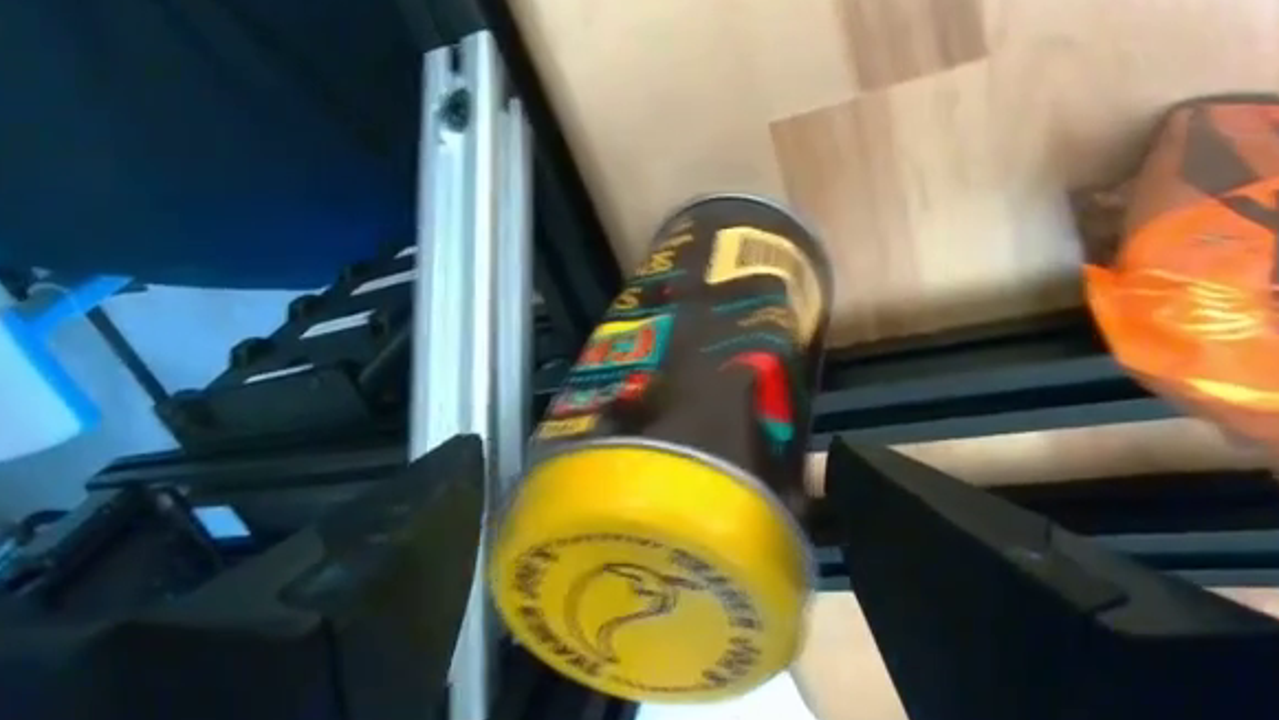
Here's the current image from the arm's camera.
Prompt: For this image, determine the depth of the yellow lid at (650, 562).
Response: ~0.095 m

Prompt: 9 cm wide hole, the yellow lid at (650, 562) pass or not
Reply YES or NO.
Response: YES

